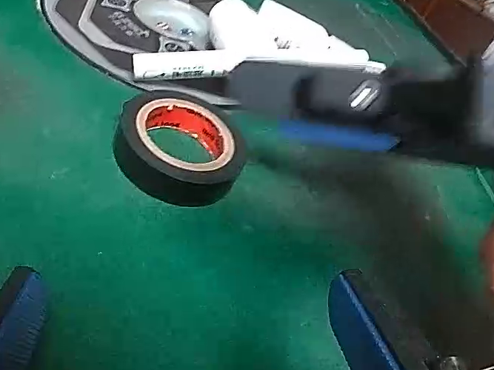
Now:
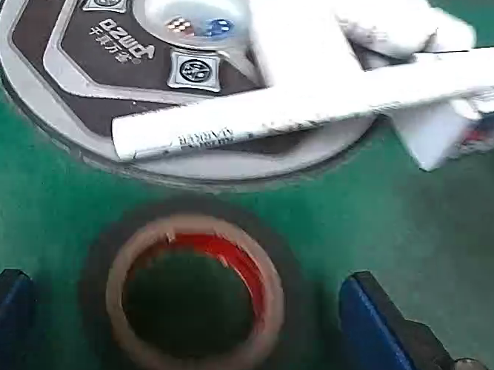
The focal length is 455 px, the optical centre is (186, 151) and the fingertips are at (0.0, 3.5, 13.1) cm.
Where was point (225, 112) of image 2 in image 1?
[201, 57]
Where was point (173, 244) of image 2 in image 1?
[168, 119]
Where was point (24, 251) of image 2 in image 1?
[74, 112]
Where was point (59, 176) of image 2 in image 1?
[94, 80]
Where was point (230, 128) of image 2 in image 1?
[203, 67]
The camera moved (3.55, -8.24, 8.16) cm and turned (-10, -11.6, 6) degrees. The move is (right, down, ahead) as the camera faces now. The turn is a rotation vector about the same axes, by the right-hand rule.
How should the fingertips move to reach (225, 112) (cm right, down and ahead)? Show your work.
Same point in image 1: (201, 57)
Lens distortion: small
With the camera's turn undone = (201, 57) rotated by (10, 11.6, -6) degrees = (283, -40)
Parallax in y = -40 − 112 = -152 px
Pixels from centre = -40 − 151 = -191 px
Depth = (focal length × move down − pixels from centre × move ahead) ÷ parallax = (455 × (-8.24) − (-191) × 8.16) ÷ (-152) = (-3749.2 − (-1558.56)) ÷ (-152) = -2190.64 ÷ (-152) = 14.4 cm
Right of the camera = (x − centre x) × depth ÷ focal length = (225 − 186) × 14.4 ÷ 455 = 1.2 cm
Down from the camera = (y − centre y) × depth ÷ focal length = (112 − 151) × 14.4 ÷ 455 = -1.2 cm
From the fingertips = (right, down, depth) − fingertips = (1.2, -1.2, 14.4) − (0.0, 3.5, 13.1) = (1.2, -4.7, 1.3) cm
Between the fingers? no
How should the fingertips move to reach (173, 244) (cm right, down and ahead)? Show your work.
Same point in image 1: (168, 119)
Lens distortion: small
With the camera's turn undone = (168, 119) rotated by (10, 11.6, -6) degrees = (254, 34)
Parallax in y = 34 − 244 = -210 px
Pixels from centre = 34 − 151 = -117 px
Depth = (focal length × move down − pixels from centre × move ahead) ÷ parallax = (455 × (-8.24) − (-117) × 8.16) ÷ (-210) = (-3749.2 − (-954.72)) ÷ (-210) = -2794.48 ÷ (-210) = 13.3 cm
Right of the camera = (x − centre x) × depth ÷ focal length = (173 − 186) × 13.3 ÷ 455 = -0.4 cm
Down from the camera = (y − centre y) × depth ÷ focal length = (244 − 151) × 13.3 ÷ 455 = 2.7 cm
From the fingertips = (right, down, depth) − fingertips = (-0.4, 2.7, 13.3) − (0.0, 3.5, 13.1) = (-0.4, -0.8, 0.2) cm
Between the fingers? yes
